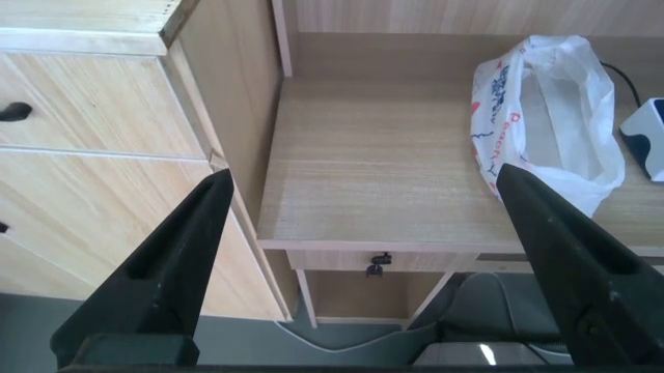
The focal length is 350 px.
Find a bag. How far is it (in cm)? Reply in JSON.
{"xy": [543, 88], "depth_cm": 59.9}
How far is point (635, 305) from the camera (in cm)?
7.2
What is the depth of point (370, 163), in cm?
51.7
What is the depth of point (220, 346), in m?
1.034
